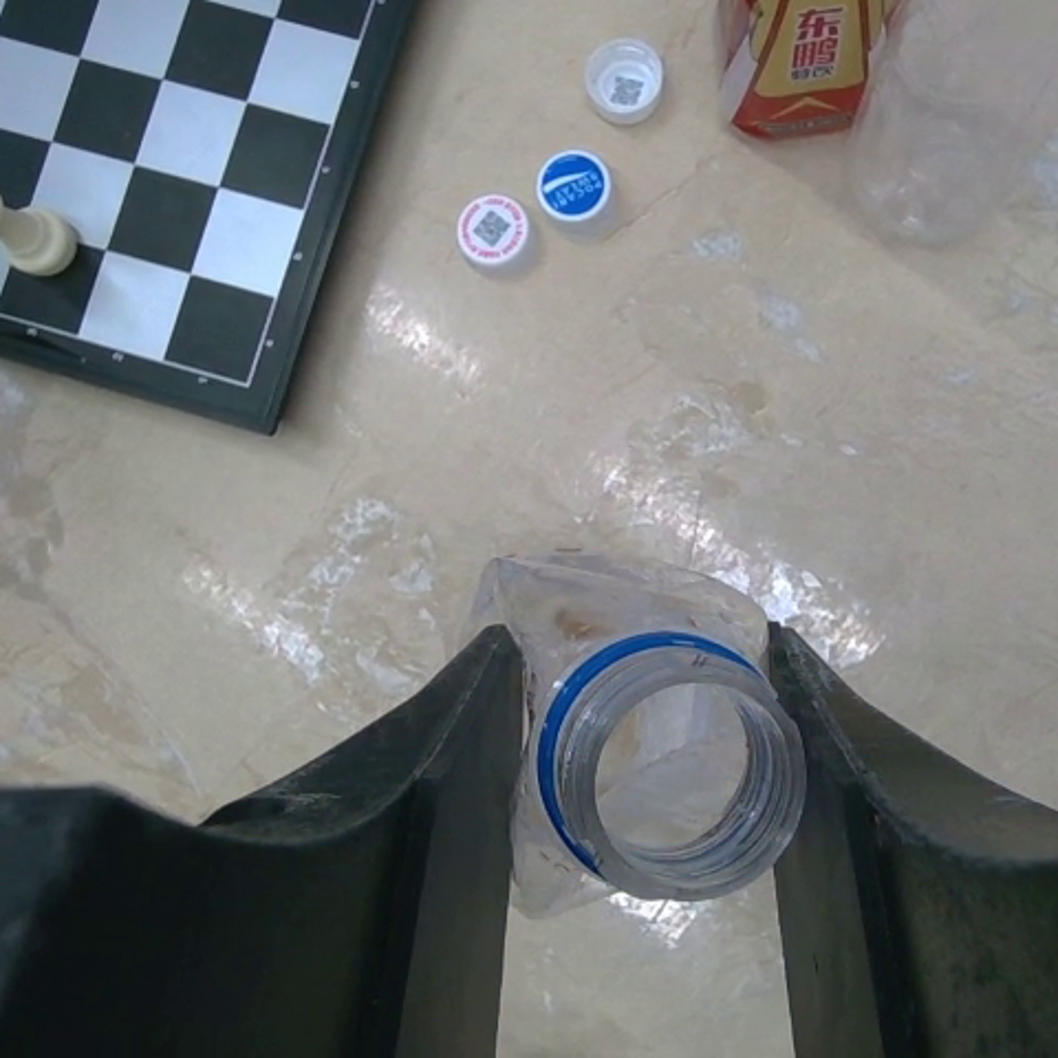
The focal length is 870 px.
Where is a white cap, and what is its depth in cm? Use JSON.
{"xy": [622, 71], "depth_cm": 34.2}
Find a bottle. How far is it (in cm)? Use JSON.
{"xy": [975, 78], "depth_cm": 24.2}
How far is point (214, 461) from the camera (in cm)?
34.6
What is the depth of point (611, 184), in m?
0.347
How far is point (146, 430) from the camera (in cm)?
34.8
